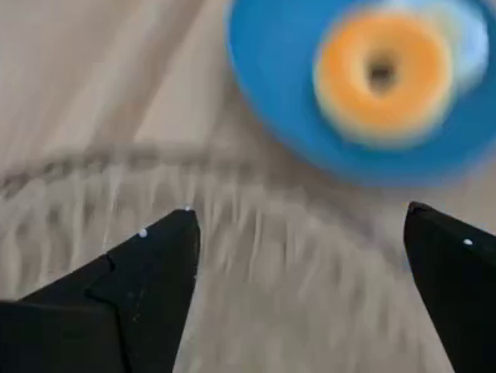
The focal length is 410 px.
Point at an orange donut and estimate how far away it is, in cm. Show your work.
Location: (382, 76)
Edges: (315, 71), (451, 84)
Size in pixels = sqrt((451 - 315)**2 + (84 - 71)**2) = 137 px
Real size ~ 7.6 cm
Distance from the camera = focal length * real size / size in pixels = 410 * 7.6 / 137 = 22.7 cm
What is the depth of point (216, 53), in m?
0.27
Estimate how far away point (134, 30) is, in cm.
26.6
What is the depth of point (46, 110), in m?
0.23
